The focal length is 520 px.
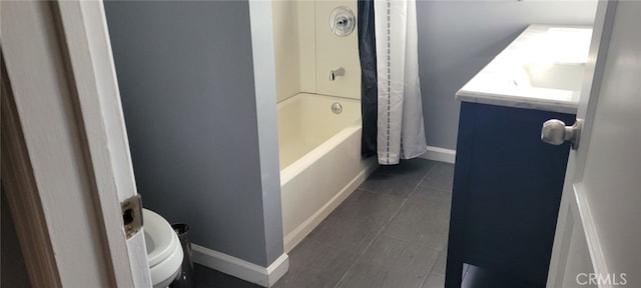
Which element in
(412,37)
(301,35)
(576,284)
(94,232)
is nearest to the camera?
(94,232)

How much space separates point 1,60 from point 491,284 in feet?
6.41

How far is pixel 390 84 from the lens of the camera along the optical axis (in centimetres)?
273

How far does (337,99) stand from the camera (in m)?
3.24

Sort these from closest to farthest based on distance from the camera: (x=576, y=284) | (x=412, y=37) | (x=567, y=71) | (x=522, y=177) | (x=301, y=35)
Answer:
(x=576, y=284) → (x=522, y=177) → (x=567, y=71) → (x=412, y=37) → (x=301, y=35)

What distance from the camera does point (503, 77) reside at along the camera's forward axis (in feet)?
5.86

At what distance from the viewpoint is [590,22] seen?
259 cm

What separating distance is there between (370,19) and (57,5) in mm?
2208

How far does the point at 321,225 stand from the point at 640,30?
194 cm

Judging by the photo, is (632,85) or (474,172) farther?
(474,172)

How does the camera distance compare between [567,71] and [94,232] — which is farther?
[567,71]

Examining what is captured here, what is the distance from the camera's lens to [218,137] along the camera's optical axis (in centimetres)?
193

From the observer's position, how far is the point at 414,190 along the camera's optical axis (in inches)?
112

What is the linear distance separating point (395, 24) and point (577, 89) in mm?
951

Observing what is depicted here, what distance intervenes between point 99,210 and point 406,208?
2143mm

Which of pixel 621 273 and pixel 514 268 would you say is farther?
pixel 514 268

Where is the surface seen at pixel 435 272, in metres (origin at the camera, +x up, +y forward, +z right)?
(-0.53, 2.13, 0.47)

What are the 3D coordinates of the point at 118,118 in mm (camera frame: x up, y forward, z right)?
(32, 657, -257)

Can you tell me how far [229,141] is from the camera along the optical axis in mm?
1910

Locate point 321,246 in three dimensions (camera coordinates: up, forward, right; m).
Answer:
(-0.46, 2.34, 0.00)

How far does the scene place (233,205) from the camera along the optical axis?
2.01m

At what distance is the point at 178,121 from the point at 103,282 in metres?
1.37

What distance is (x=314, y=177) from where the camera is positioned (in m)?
2.43
